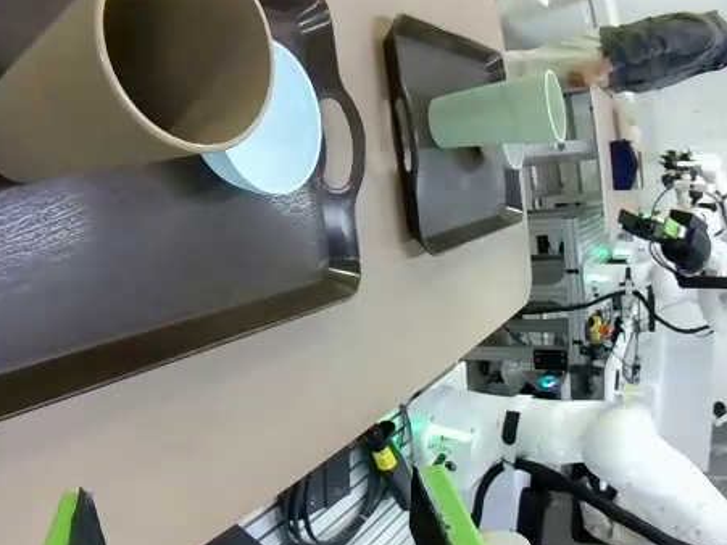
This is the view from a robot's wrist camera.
(1) Report the depth value at pixel x=5, y=350. Answer in a sentence.
Solution: The depth is 28.1 centimeters.
(2) distance pixel x=442, y=110 and pixel x=569, y=8
Tell me briefly.
Solution: Around 356.1 centimeters.
(3) Which has the lower depth value, pixel x=569, y=8 or pixel x=419, y=341? Tell me briefly.
Solution: pixel x=419, y=341
(4) At what distance from the camera does pixel x=442, y=110 appear? Tell me briefly.
Solution: 71.0 centimeters from the camera.
(5) Based on this photo, what's the distance between pixel x=465, y=316 and pixel x=419, y=341? Tell me briefly.
Solution: Approximately 14.0 centimeters.
(6) Which is further off, pixel x=171, y=389 or pixel x=2, y=84? Answer in a sentence.
Solution: Pixel x=171, y=389 is the farther one.
(7) what is distance of pixel x=465, y=316 to the camera
Answer in a sentence.
Solution: The depth is 81.7 centimeters.
